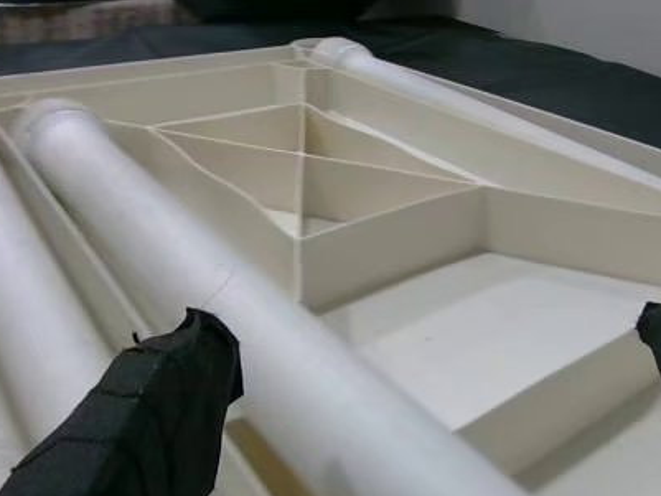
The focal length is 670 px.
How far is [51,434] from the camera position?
0.238ft

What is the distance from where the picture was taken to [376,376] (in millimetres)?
160

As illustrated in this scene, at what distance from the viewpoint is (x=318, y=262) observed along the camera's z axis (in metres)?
0.266

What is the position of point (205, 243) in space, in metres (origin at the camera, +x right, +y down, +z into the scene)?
(-0.041, -0.002, 0.230)

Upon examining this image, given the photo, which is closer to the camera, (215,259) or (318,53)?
(215,259)

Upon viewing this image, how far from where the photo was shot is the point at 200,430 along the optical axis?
0.094 meters

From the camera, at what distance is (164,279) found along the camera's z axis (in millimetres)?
222

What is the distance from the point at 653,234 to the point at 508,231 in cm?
6.5

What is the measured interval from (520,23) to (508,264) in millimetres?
639

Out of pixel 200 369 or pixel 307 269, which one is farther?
pixel 307 269

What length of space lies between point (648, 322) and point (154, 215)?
0.194 meters

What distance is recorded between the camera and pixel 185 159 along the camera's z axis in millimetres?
337

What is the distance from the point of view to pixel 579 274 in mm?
295

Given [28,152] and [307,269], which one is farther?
[28,152]

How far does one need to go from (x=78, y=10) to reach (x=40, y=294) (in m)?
0.933

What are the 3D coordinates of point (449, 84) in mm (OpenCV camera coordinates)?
(89, -122, 493)

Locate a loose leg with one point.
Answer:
(285, 369)

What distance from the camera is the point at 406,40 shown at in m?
0.780
